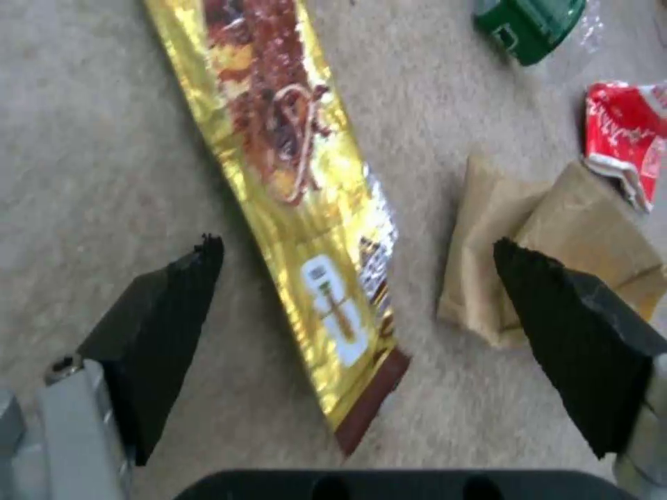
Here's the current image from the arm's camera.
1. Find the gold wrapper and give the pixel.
(299, 188)
